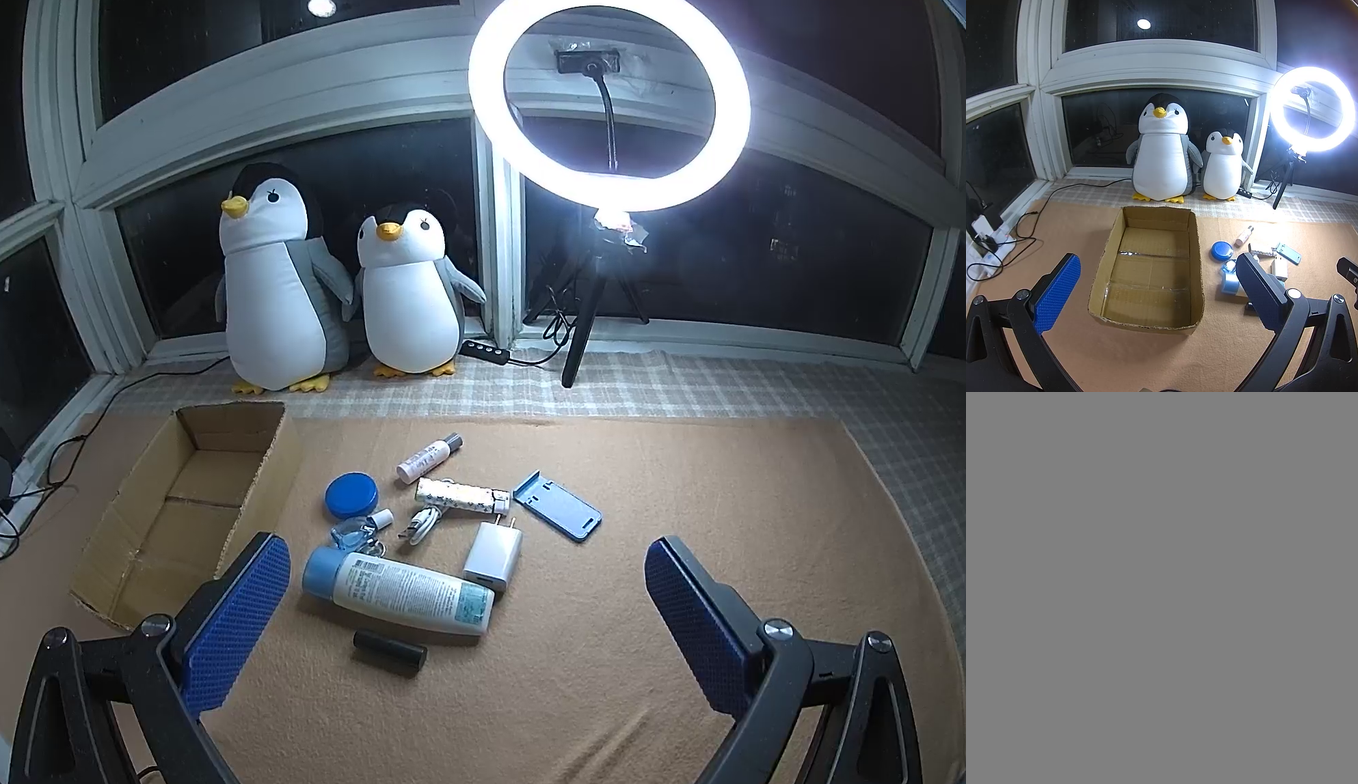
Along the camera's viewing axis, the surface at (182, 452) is 401 millimeters out.
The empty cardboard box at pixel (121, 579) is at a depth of 267 millimeters.
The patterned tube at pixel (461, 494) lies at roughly 356 millimeters from the camera.
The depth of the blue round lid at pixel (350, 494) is 364 millimeters.
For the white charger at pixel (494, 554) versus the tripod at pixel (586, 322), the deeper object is the tripod.
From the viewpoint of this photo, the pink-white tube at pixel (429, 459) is 393 millimeters away.
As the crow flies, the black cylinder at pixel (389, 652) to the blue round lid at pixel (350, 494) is 158 millimeters.
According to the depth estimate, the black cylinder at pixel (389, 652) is 245 millimeters from the camera.
